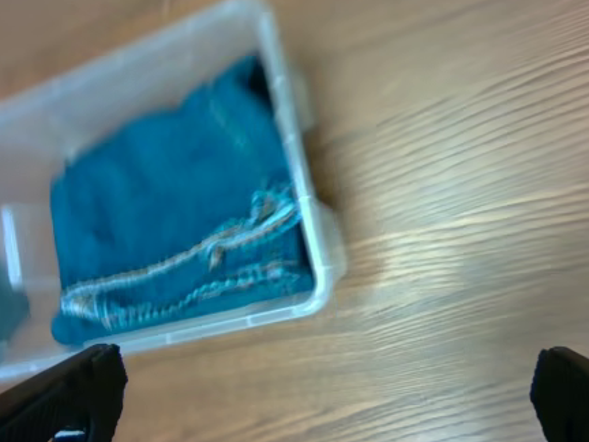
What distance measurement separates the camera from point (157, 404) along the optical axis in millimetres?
557

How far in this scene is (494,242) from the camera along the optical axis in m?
0.42

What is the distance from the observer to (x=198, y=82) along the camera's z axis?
0.48m

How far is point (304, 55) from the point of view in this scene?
1.667 ft

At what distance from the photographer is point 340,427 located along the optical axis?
0.47 meters

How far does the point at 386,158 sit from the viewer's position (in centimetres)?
46.6

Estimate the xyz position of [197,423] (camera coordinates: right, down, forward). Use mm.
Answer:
(-114, 239, 535)

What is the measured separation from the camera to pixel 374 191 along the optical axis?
469 mm

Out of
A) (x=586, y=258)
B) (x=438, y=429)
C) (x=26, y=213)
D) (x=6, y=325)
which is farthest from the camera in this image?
(x=26, y=213)

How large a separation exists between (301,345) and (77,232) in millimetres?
276

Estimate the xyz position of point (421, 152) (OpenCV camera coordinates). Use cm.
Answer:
(13.4, -7.2, 45.2)

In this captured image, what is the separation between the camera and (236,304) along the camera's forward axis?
0.42m

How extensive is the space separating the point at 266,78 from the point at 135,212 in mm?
207

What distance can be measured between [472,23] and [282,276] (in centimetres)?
32.1

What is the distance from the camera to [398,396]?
1.470 feet

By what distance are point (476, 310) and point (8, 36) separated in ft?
2.49

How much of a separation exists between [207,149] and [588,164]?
1.220ft

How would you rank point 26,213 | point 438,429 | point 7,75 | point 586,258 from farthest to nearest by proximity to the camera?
point 7,75 → point 26,213 → point 438,429 → point 586,258

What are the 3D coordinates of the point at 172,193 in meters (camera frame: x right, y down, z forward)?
(-0.130, -0.030, 0.487)

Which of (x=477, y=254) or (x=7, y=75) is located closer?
(x=477, y=254)

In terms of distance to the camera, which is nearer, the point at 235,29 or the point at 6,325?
the point at 235,29

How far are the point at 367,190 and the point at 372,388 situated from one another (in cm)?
20.8

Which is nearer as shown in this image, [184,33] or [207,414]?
[184,33]
